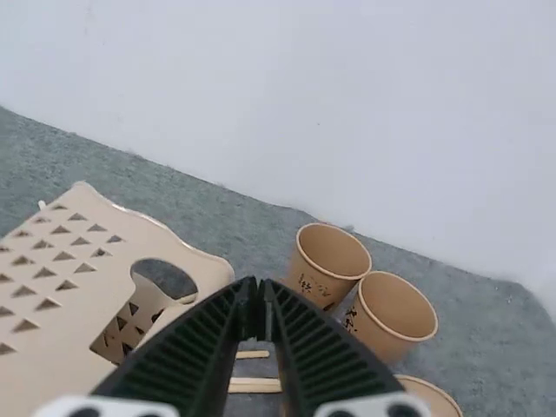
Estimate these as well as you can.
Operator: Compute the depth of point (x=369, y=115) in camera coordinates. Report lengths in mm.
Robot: 511 mm
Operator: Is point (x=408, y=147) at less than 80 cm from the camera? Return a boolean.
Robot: true
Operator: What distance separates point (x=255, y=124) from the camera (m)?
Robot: 0.546 m
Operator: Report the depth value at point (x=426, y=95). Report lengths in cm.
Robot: 48.8 cm
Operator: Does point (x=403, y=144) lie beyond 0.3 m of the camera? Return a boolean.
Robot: true
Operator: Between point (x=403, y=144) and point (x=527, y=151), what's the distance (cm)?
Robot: 15.5 cm
